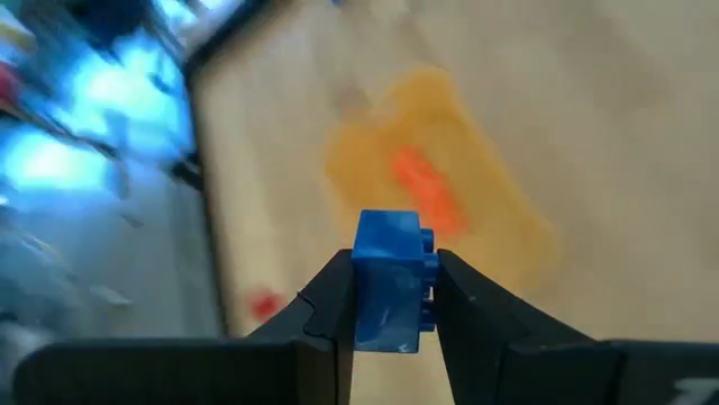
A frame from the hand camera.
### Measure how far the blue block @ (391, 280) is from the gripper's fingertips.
About 15 mm

